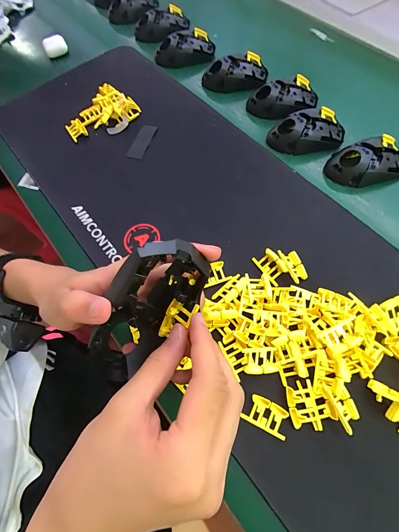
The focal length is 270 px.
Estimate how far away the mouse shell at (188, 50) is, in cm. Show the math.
Edge pixels: (154, 57), (215, 46)
Real size ≈ 11.7 cm
Apparent size = sqrt((215 - 154)^2 + (57 - 46)^2) = 62 px
Distance = focal length * real size / apparent size = 270 * 11.7 / 62 = 51.0 cm
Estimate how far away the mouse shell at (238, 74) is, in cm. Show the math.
Edge pixels: (201, 83), (267, 69)
Real size ≈ 12.0 cm
Apparent size = sqrt((267 - 201)^2 + (83 - 69)^2) = 67 px
Distance = focal length * real size / apparent size = 270 * 12.0 / 67 = 48.4 cm
